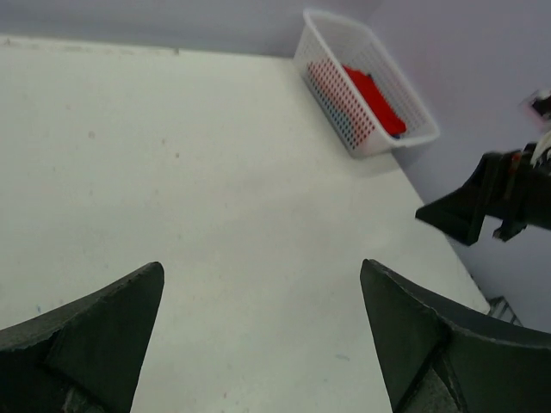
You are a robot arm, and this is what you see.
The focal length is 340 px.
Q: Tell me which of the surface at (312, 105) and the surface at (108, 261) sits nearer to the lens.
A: surface at (108, 261)
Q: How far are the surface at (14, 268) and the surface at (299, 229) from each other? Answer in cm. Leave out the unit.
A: 35.4
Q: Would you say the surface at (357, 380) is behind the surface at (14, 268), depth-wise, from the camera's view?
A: Yes.
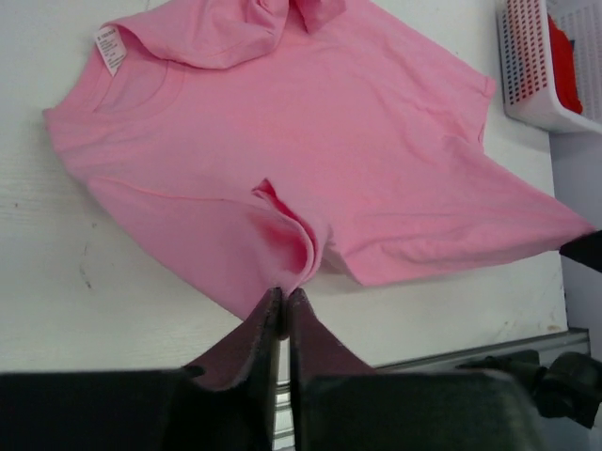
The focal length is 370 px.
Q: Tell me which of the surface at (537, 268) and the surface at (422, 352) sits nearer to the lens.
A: surface at (422, 352)
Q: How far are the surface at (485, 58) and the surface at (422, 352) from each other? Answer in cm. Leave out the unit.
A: 55.5
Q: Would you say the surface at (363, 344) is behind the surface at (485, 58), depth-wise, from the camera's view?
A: No.
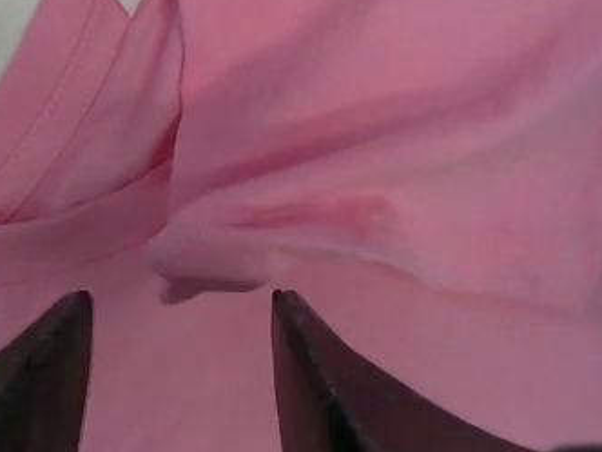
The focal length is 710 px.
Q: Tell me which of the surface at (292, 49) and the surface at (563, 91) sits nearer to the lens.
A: surface at (292, 49)
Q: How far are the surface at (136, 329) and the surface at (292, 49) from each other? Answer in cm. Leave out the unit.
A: 10.8
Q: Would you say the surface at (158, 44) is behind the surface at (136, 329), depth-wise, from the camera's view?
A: Yes.
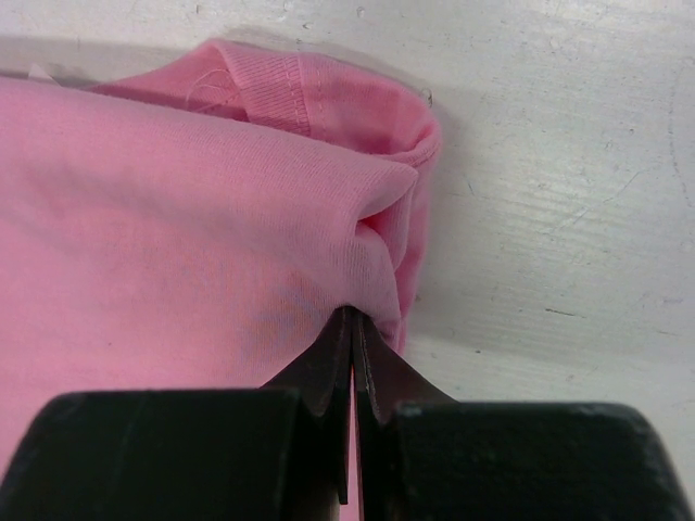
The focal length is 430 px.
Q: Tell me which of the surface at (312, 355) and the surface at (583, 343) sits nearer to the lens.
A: surface at (312, 355)
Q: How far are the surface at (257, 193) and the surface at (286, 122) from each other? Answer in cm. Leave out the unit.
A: 2.6
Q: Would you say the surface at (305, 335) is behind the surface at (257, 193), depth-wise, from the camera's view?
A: Yes.
